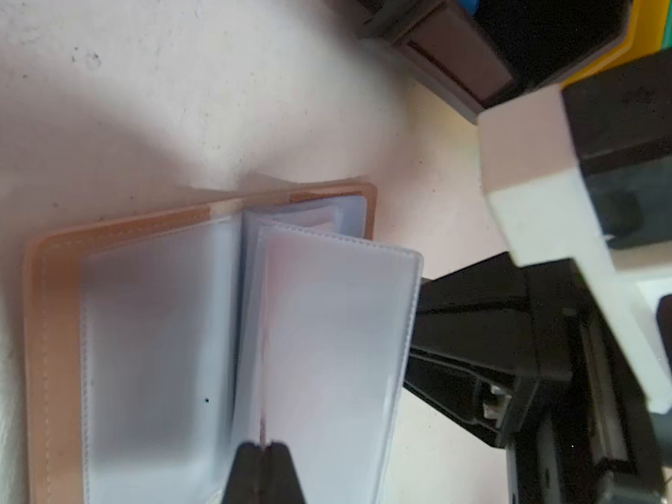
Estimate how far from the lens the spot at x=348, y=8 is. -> I'd say 18.5cm.
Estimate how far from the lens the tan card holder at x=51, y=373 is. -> I'd say 11.4cm.
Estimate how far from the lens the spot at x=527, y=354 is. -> I'd say 16.8cm.
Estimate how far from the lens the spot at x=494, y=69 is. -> I'd say 20.9cm.
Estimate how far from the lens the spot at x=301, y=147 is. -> I'd say 18.0cm.
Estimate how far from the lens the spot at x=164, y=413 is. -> I'd say 14.6cm.
